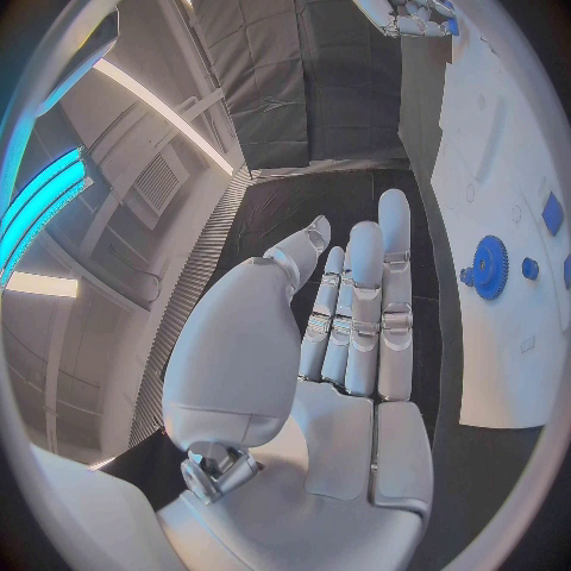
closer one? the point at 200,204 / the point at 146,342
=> The point at 146,342.
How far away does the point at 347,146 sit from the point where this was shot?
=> 0.950 meters.
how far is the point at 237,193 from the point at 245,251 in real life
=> 0.699 meters.
